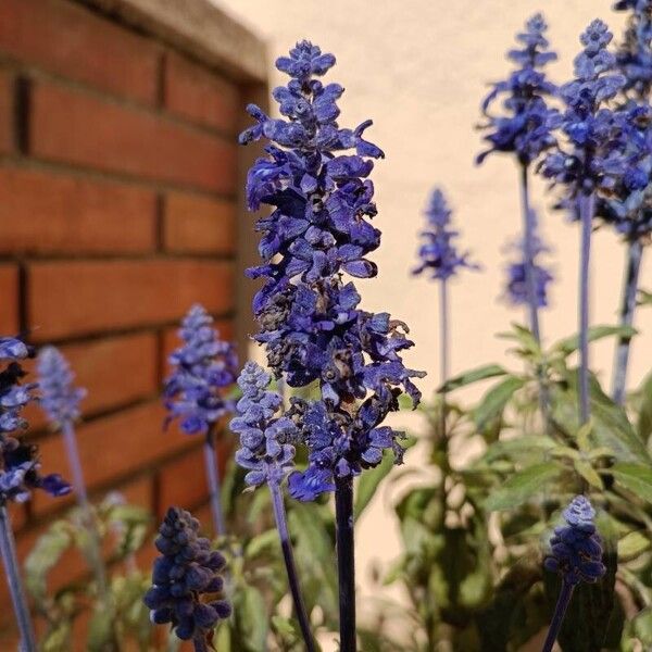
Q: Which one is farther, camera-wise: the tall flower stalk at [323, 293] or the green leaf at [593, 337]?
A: the green leaf
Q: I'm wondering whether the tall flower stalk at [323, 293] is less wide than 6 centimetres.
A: yes
